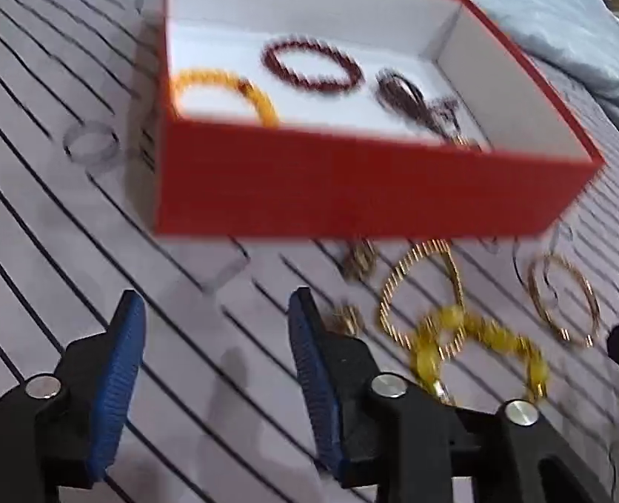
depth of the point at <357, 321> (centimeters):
18.5
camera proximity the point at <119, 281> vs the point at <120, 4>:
point at <119, 281>
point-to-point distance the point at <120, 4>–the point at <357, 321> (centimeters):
26.5
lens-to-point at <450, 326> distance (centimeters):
20.1
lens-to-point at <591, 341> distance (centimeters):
22.9
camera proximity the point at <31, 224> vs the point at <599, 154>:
point at <31, 224>
